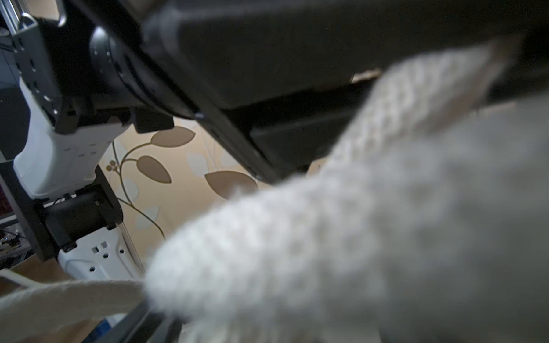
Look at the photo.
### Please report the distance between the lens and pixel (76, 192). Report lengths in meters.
Approx. 0.282 meters

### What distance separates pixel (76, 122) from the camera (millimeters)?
Approx. 152 millimeters

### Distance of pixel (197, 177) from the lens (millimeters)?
Approx. 574 millimeters

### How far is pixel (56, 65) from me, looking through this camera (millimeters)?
Approx. 119 millimeters

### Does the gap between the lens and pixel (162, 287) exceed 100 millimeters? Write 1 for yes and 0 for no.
0

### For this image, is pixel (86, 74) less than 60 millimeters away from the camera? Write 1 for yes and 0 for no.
0

